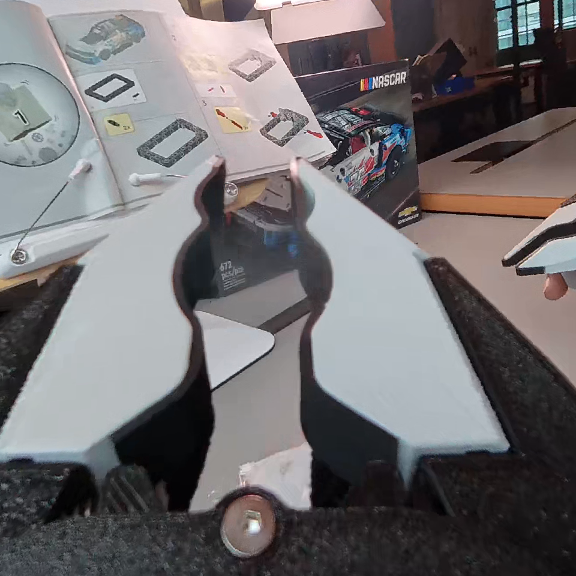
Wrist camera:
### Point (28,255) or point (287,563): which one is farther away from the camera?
point (28,255)

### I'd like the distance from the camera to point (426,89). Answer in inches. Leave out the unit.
135

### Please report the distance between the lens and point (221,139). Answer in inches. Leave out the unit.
18

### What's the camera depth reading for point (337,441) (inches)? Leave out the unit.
3

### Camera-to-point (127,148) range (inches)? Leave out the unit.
16

